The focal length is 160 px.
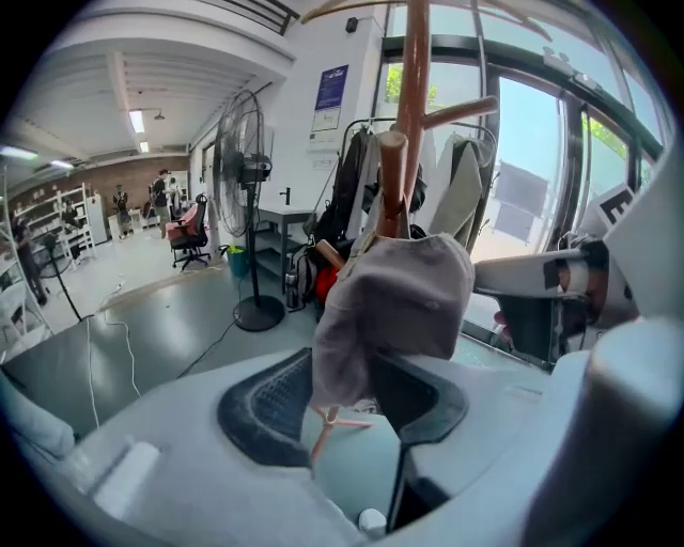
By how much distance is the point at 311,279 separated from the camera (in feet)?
4.399

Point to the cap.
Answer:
[395,311]

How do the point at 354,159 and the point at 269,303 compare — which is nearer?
the point at 354,159

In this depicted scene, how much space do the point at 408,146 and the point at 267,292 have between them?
4.984 ft

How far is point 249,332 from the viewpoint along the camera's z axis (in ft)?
3.287

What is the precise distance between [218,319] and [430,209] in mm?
1563

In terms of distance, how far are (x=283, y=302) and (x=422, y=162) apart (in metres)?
1.384

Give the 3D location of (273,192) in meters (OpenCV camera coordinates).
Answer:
(-0.694, -0.819, 1.493)

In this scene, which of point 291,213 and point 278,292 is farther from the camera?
point 278,292

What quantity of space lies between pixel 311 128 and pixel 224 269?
1.784m

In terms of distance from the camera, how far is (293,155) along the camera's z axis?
137.6 cm

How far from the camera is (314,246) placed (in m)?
1.201

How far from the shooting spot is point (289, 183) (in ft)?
4.963

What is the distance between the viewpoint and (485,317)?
1.049m

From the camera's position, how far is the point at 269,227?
177.1 cm

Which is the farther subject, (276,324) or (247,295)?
(247,295)

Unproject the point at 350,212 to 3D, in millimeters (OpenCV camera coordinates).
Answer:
(56, -357, 920)

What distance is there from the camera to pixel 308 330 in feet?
3.606
